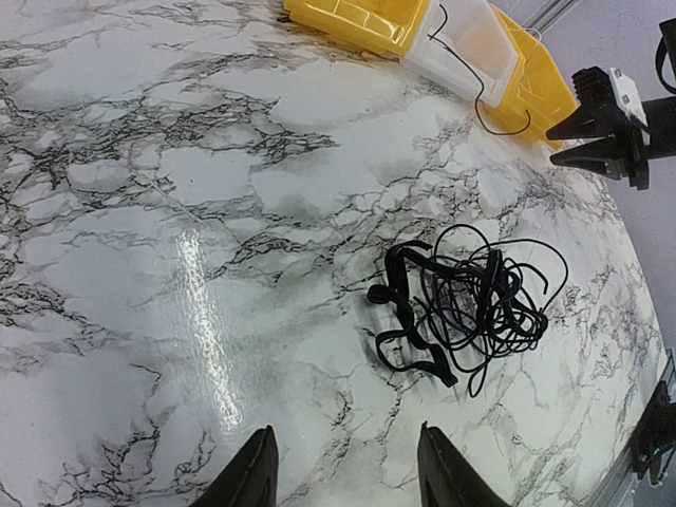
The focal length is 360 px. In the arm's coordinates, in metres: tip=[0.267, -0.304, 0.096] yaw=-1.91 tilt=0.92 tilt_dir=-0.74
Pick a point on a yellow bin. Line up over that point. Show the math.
Yellow bin: at (378, 25)
Going straight down, the gripper lands at: (271, 424)
Offset right in the image ≈ 0.061 m
Offset up in the image ≈ 0.314 m
Image right, in the arm's axes = (cos(yaw), sin(yaw)) = (cos(-1.91), sin(-1.91)) = (-0.333, -0.943)
Image up, in the arm's axes = (-sin(yaw), cos(yaw)) = (0.943, -0.333)
Move = offset right · image right + offset up · image up = 0.061 · (-0.333, -0.943) + 0.314 · (0.943, -0.333) = (0.276, -0.162) m
Target = tip + move = (0.267, -0.304) + (0.276, -0.162) = (0.543, -0.466) m
Distance to move = √(0.276² + (-0.162)²) = 0.320 m
Lined up before the move (within 0.02 m)? 0.320 ≥ 0.02, so no
